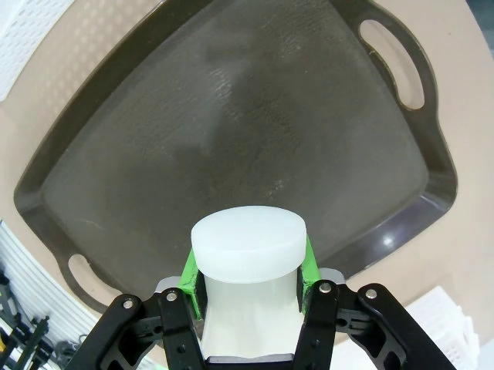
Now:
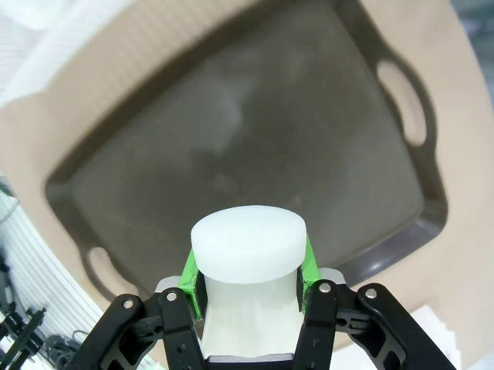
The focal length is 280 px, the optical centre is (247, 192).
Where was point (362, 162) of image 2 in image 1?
[352, 133]
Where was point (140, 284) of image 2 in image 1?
[124, 289]
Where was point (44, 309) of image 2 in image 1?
[47, 317]
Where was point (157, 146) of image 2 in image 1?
[117, 140]
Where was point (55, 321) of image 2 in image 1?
[60, 328]
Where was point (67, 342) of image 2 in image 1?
[75, 347]
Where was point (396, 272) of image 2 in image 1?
[402, 254]
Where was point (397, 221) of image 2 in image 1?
[399, 198]
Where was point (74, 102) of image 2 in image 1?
[32, 105]
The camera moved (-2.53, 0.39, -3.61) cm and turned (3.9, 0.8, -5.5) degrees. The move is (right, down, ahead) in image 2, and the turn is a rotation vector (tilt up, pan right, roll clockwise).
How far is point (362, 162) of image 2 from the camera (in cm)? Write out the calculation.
Same point in image 1: (352, 133)
Lens distortion: too large to triangulate
Depth ≈ 26.2 cm
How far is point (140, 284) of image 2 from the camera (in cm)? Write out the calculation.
Same point in image 1: (124, 289)
Lens distortion: too large to triangulate
Depth ≈ 33.2 cm
